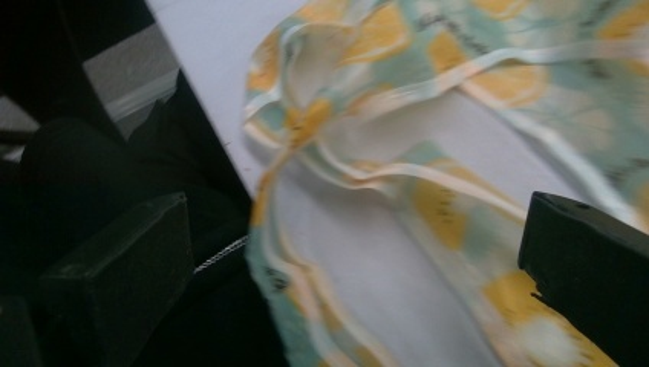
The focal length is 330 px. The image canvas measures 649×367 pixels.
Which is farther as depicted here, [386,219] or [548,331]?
[386,219]

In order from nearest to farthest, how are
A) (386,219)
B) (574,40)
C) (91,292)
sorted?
(91,292) → (386,219) → (574,40)

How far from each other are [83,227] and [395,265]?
0.570 feet

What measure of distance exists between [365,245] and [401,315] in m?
0.030

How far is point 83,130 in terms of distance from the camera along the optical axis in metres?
0.221

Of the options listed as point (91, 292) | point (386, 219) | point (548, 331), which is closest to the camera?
point (91, 292)

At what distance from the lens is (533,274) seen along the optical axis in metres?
0.087

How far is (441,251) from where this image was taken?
0.128 metres

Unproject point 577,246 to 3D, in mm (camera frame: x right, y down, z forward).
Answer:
(56, 14, 72)

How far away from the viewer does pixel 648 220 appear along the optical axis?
122mm

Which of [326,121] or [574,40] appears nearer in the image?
[326,121]

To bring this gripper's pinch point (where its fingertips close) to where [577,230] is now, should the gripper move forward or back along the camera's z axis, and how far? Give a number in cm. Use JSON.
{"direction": "back", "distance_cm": 4.0}

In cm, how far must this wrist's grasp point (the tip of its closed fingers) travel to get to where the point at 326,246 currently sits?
3.2

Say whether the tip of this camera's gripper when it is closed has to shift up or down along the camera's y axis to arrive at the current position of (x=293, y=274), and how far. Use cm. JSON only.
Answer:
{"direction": "down", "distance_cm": 2.8}

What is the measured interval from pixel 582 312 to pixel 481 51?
0.144 m

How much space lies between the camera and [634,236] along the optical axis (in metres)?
0.065

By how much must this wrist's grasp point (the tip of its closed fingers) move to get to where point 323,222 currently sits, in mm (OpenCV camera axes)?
(-9, 8, 31)

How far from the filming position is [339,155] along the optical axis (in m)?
0.150

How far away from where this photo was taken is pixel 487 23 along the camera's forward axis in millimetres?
181

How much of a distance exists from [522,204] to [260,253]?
0.109 m

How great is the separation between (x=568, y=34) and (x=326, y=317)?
18.9 cm

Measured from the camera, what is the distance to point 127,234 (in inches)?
2.62

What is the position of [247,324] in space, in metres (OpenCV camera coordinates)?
(-0.035, 0.065, 0.153)

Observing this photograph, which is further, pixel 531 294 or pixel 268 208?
pixel 268 208

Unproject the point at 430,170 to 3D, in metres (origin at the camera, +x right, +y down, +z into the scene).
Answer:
(0.047, -0.006, 0.144)

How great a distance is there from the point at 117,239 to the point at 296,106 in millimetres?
121

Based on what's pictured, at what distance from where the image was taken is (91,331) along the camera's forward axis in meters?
0.055
